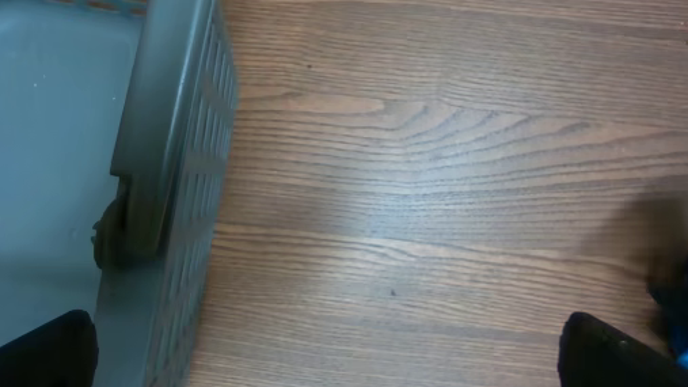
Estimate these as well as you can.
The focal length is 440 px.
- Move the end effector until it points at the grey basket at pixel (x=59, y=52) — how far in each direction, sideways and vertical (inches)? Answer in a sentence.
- For a straight-on approach to the grey basket, shift the end effector 9.2 inches to the left and 0.1 inches up.
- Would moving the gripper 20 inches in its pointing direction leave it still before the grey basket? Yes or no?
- no
